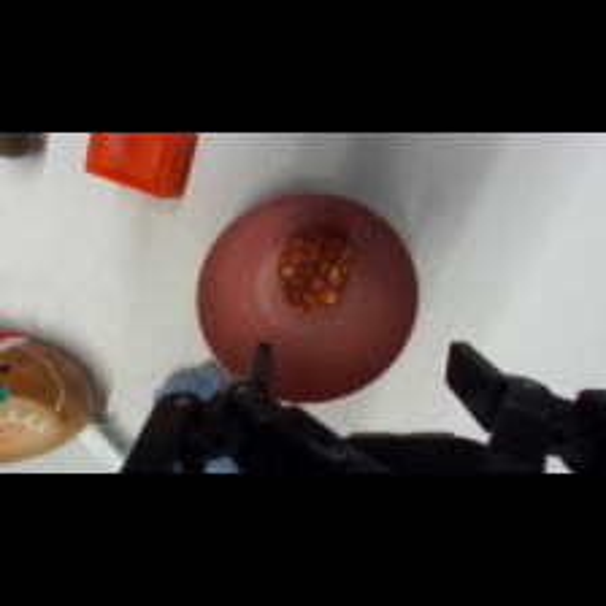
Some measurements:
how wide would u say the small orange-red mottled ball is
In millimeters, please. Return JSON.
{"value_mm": 62}
